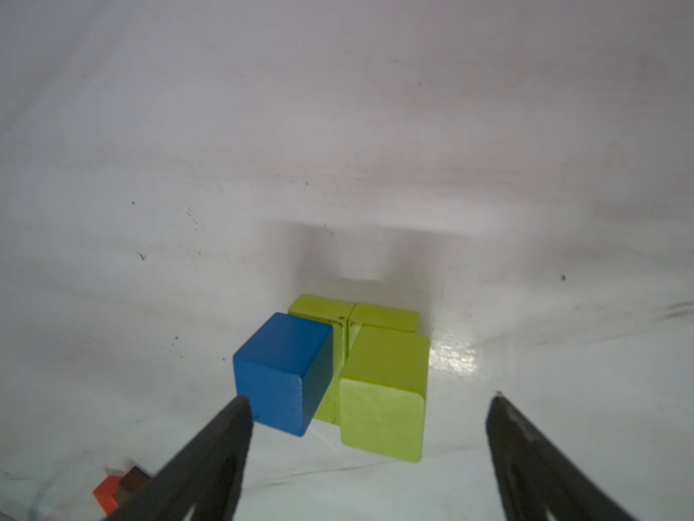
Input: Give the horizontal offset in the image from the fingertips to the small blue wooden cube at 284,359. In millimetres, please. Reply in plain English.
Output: The TCP must translate sideways to align with the small blue wooden cube at 284,359, by 31 millimetres left.
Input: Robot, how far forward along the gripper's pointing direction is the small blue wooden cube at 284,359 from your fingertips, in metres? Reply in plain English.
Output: Counting only the direction the gripper points, the small blue wooden cube at 284,359 is ahead of the jaw tips by 0.019 metres.
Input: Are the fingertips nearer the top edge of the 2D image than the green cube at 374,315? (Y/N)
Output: N.
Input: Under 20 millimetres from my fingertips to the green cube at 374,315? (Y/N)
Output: N
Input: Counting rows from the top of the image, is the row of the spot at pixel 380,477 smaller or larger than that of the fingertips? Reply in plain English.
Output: The row number is larger for the spot at pixel 380,477.
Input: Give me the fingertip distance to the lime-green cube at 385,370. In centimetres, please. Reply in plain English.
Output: The separation between the fingertips and the lime-green cube at 385,370 measures 1.5 centimetres.
